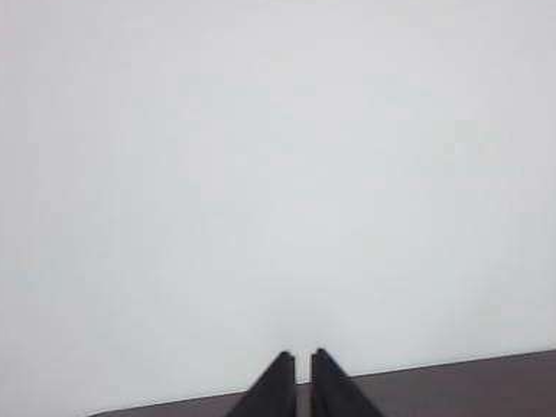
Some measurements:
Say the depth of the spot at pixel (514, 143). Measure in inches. The camera is 29.7 in from the spot at pixel (514, 143).
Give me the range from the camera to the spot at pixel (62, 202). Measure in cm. Depth: 73.1 cm.
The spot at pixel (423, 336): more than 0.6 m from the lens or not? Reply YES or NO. YES.
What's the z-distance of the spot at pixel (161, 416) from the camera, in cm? I'd estimate 78.7 cm.
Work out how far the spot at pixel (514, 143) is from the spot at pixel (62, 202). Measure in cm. About 51.6 cm apart.
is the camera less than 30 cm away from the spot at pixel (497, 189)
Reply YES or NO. NO.
